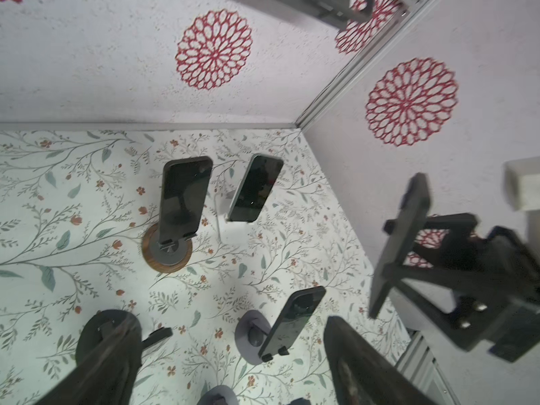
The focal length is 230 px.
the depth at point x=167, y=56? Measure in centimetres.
I'd estimate 40.9 cm.
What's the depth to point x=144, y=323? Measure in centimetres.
Roughly 34.1 cm from the viewpoint.
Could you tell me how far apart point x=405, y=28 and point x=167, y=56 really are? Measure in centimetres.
Straight line: 61.3 cm.
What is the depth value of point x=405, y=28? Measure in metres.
0.646 m from the camera.
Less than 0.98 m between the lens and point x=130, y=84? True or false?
true
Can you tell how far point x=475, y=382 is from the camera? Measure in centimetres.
Looks like 70.3 cm.
